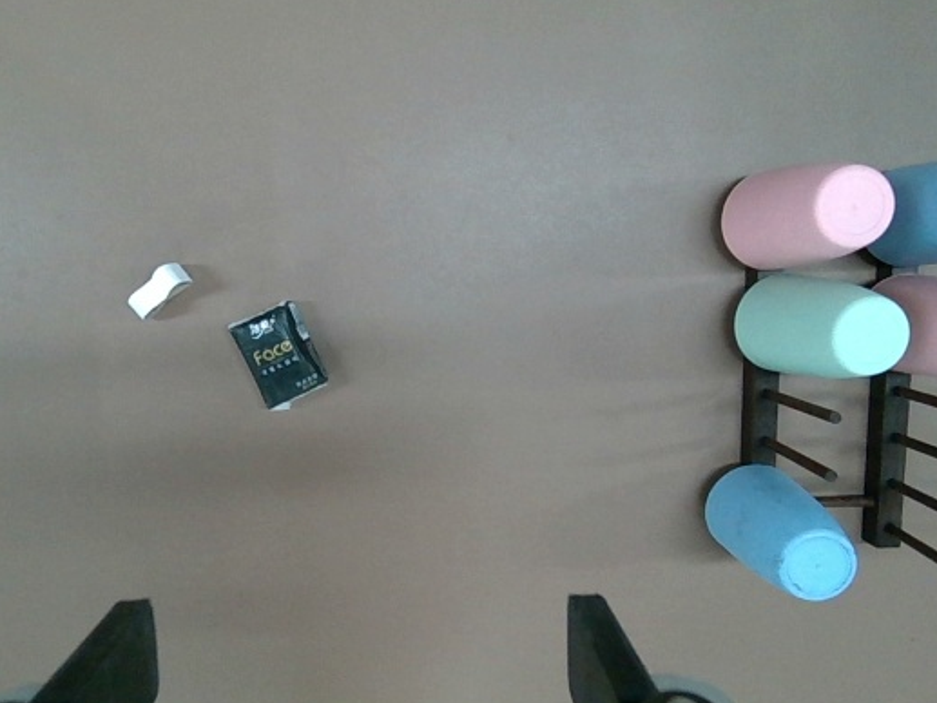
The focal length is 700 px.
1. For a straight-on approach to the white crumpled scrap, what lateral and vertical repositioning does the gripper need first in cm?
17.9 cm left, 6.6 cm up.
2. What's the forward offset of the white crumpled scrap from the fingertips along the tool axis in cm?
39.1 cm.
